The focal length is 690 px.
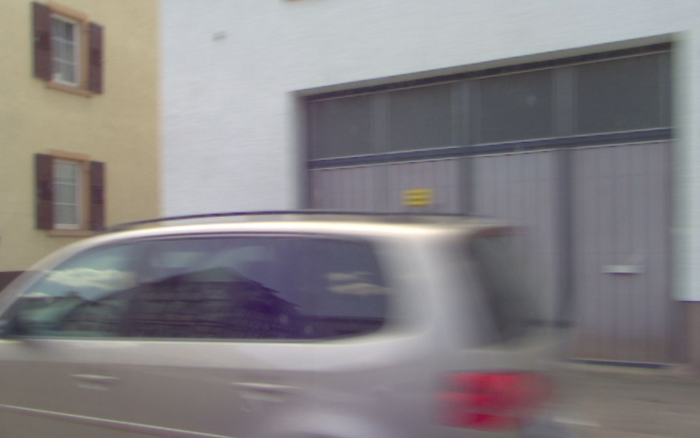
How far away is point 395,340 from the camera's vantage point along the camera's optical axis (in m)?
2.81

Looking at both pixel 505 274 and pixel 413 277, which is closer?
pixel 413 277

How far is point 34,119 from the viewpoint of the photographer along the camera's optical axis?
548 inches

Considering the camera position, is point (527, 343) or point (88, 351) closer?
point (527, 343)

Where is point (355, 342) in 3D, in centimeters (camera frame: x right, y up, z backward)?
(2, -47, -273)

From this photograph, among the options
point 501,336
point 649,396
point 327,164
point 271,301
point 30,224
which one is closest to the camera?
point 501,336

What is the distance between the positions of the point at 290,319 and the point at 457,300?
679 mm

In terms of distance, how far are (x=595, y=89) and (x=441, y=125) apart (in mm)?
1737

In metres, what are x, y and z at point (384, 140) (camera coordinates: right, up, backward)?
(0.41, 0.97, -9.05)

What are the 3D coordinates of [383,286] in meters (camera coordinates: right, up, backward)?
(0.17, -0.34, -3.63)

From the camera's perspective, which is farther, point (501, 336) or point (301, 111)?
point (301, 111)

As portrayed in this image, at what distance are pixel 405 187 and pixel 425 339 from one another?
6335mm

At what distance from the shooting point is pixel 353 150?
30.4 feet

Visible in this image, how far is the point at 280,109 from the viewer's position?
9320mm

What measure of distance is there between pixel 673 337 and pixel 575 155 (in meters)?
2.12

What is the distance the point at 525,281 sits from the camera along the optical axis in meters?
3.24

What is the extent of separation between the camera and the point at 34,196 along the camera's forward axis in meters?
13.8

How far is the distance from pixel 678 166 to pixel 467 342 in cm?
594

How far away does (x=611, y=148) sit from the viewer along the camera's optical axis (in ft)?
26.2

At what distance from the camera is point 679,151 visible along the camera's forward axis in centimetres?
772

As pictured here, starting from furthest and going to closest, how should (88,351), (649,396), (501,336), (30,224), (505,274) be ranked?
(30,224), (649,396), (88,351), (505,274), (501,336)

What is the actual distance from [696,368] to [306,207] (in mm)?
4870

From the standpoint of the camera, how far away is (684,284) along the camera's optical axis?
7624mm
